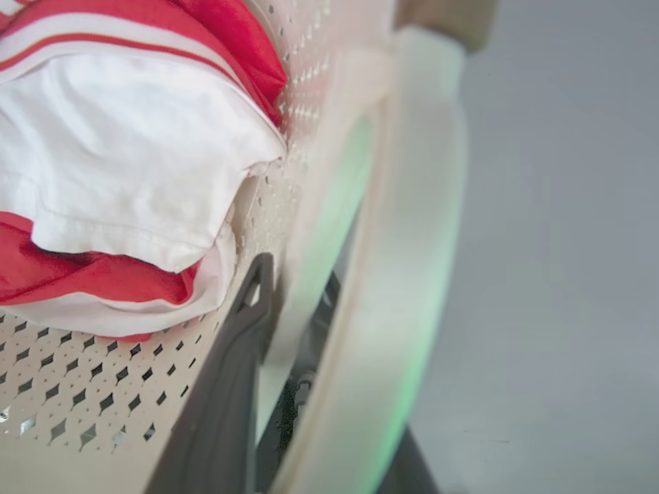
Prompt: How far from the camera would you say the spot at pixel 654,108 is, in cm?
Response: 33.4cm.

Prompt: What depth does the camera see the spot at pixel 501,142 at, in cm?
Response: 33.9cm.

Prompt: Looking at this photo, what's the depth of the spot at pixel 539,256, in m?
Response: 0.396m.

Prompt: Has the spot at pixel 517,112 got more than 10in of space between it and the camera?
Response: Yep.

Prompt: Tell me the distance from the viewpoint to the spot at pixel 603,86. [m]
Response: 0.322m.

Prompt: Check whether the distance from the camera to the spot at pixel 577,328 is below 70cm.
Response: Yep.

